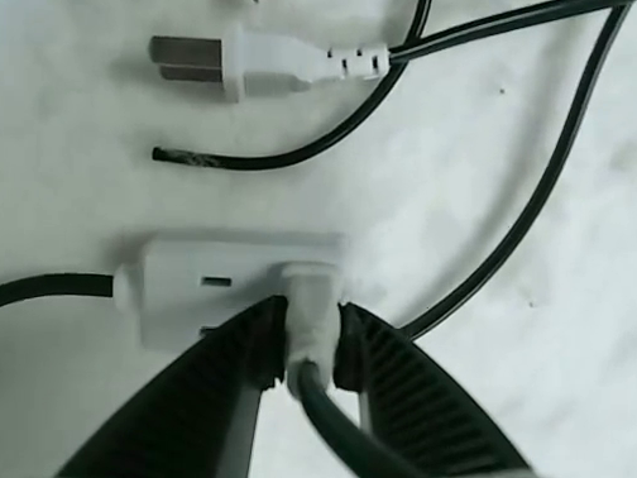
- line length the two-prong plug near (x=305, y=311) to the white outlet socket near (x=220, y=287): 2.7cm.
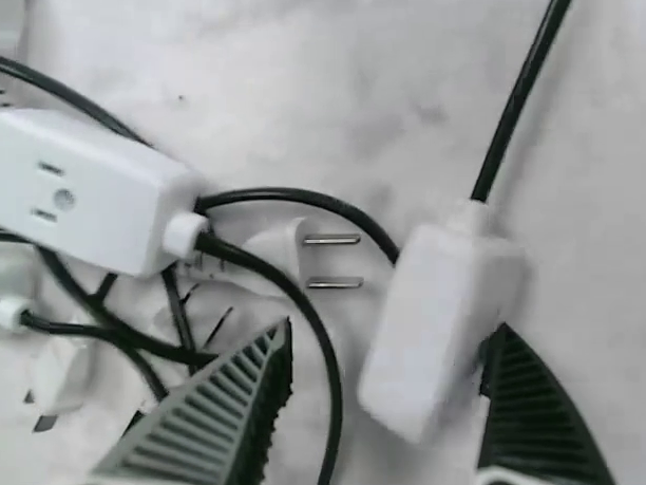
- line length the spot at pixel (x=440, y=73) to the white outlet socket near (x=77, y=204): 8.9cm.
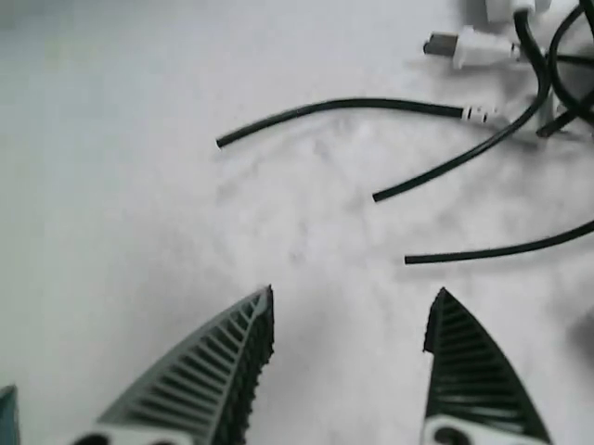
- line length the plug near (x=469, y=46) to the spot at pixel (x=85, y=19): 21.3cm.
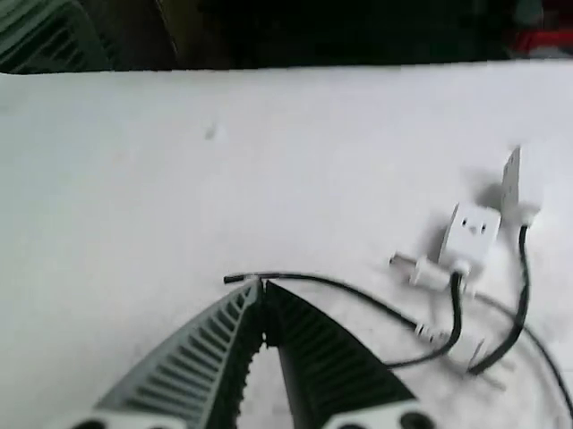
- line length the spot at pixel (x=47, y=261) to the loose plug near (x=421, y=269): 22.2cm.
